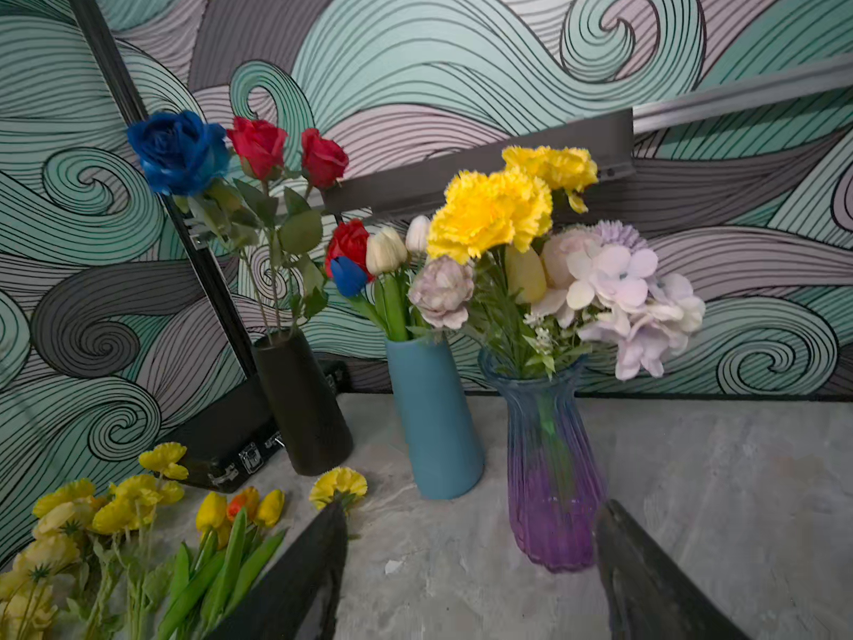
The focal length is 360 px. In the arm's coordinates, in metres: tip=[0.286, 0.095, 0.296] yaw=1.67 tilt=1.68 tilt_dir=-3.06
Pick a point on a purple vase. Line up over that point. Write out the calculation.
Purple vase: at (553, 487)
Spot straight below the gripper: below the image
Offset right in the image ≈ 0.045 m
Offset up in the image ≈ 0.193 m
Image right, in the arm's axes = (cos(yaw), sin(yaw)) = (cos(1.67), sin(1.67)) = (-0.099, 0.995)
Image up, in the arm's axes = (-sin(yaw), cos(yaw)) = (-0.995, -0.099)
Move = offset right · image right + offset up · image up = 0.045 · (-0.099, 0.995) + 0.193 · (-0.995, -0.099) = (-0.196, 0.026) m
Target = tip + move = (0.286, 0.095) + (-0.196, 0.026) = (0.090, 0.121) m
Distance to move = √((-0.196)² + 0.026²) = 0.198 m
Lined up already (within 0.02 m)? 0.198 ≥ 0.02, so no
